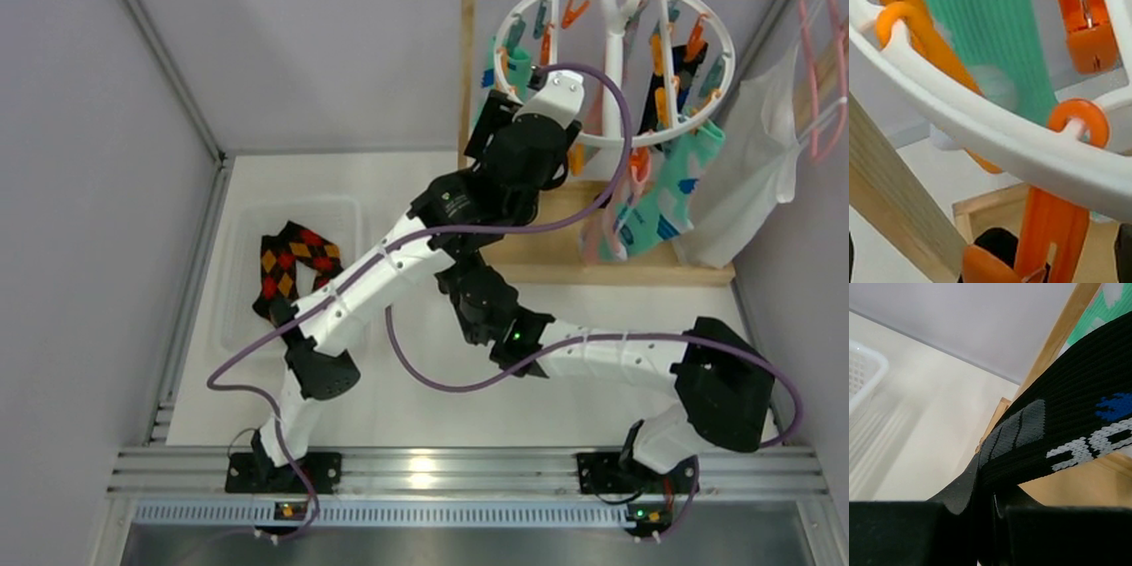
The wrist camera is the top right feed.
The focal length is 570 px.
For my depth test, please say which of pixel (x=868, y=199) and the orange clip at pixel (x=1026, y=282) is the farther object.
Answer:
pixel (x=868, y=199)
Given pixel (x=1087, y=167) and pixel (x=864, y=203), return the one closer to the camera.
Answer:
pixel (x=1087, y=167)
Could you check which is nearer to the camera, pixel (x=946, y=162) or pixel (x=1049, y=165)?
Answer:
pixel (x=1049, y=165)
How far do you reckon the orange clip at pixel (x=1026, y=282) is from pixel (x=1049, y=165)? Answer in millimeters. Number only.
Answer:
37
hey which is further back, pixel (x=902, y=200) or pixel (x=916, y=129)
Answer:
pixel (x=916, y=129)
